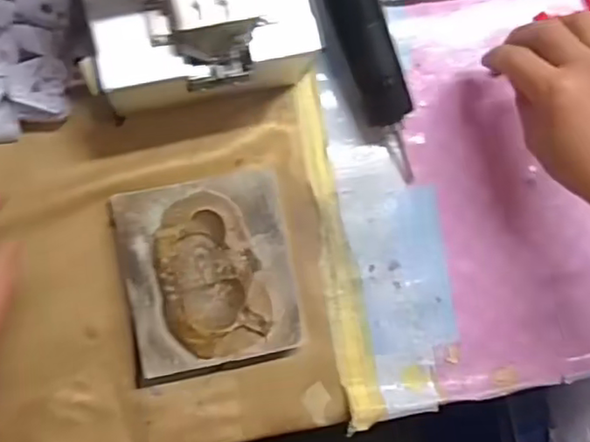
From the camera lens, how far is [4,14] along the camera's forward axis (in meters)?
0.363

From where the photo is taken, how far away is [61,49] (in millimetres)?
383

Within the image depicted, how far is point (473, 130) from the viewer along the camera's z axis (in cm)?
45.2

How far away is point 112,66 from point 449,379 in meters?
0.298

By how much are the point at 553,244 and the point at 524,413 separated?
46.3 centimetres

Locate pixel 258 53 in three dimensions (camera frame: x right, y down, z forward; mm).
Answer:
(-20, -93, 349)

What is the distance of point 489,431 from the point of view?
87.7 cm

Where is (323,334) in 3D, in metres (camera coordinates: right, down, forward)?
(0.019, 0.077, 0.429)

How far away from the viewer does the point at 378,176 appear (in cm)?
43.4

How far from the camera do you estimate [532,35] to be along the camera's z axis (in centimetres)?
38.8

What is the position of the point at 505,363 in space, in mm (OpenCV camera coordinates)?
(146, 99, 444)

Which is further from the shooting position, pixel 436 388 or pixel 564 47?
pixel 436 388

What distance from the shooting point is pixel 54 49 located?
38.0cm

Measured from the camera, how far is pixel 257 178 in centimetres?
40.0

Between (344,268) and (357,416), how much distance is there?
0.098 meters

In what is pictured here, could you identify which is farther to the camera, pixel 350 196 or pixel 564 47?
pixel 350 196

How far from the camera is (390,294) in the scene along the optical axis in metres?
0.434

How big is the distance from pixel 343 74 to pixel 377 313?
16.3 centimetres

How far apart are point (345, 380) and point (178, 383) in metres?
0.111

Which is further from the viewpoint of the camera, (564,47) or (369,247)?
(369,247)

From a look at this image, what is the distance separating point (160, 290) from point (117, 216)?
53 mm
